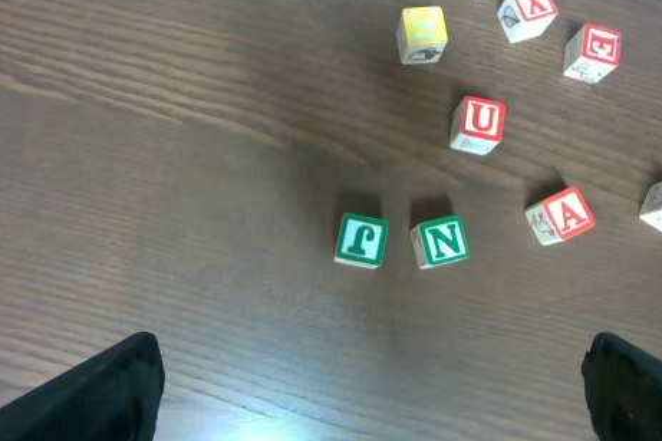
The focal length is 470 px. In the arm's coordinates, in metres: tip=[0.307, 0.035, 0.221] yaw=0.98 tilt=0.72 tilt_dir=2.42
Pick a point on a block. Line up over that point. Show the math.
Block: pixel (559, 217)
Where the gripper would land: (327, 331)
Error right in the image ≈ 0.155 m
Error up in the image ≈ 0.078 m
Image right, in the arm's axes = (cos(yaw), sin(yaw)) = (cos(0.98), sin(0.98)) = (0.557, 0.830)
Image up, in the arm's axes = (-sin(yaw), cos(yaw)) = (-0.830, 0.557)
Move = error right × image right + error up × image up = 0.155 × (0.557, 0.830) + 0.078 × (-0.830, 0.557) = (0.022, 0.172) m
New position = tip + move = (0.307, 0.035) + (0.022, 0.172) = (0.329, 0.207) m
Distance to move = √(0.022² + 0.172²) = 0.173 m
Lined up already (within 0.02 m)? 0.173 ≥ 0.02, so no
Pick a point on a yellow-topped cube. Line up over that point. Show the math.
Yellow-topped cube: pixel (421, 35)
Where the gripper would land: (327, 331)
Error right in the image ≈ 0.061 m
Error up in the image ≈ 0.212 m
Image right, in the arm's axes = (cos(yaw), sin(yaw)) = (cos(0.98), sin(0.98)) = (0.557, 0.830)
Image up, in the arm's axes = (-sin(yaw), cos(yaw)) = (-0.830, 0.557)
Move = error right × image right + error up × image up = 0.061 × (0.557, 0.830) + 0.212 × (-0.830, 0.557) = (-0.142, 0.169) m
New position = tip + move = (0.307, 0.035) + (-0.142, 0.169) = (0.165, 0.204) m
Distance to move = √((-0.142)² + 0.169²) = 0.221 m
Lined up already (within 0.02 m)? 0.221 ≥ 0.02, so no
